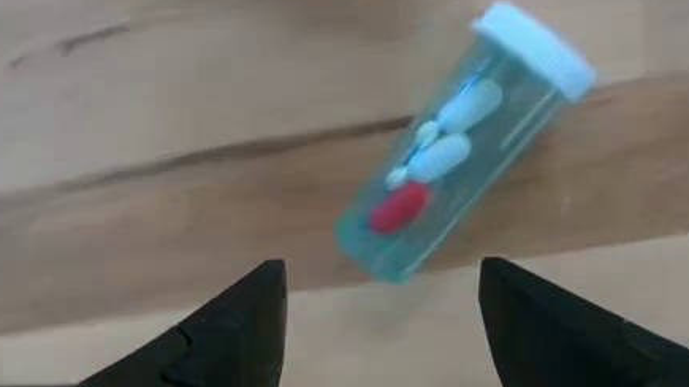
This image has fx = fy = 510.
Physically, the white cap is about 30 millimeters in length.
The white cap is at a depth of 112 millimeters.
